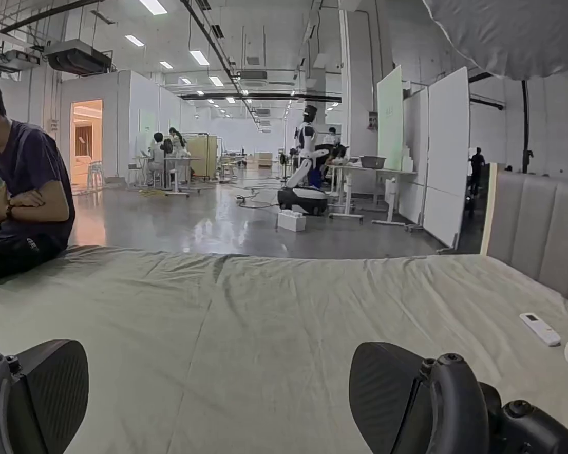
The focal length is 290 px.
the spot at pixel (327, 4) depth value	18 feet
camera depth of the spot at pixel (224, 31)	21 feet
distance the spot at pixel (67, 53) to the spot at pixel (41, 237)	22 feet
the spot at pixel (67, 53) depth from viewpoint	14 feet
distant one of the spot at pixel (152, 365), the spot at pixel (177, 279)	the spot at pixel (177, 279)
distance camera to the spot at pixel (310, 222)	13 feet
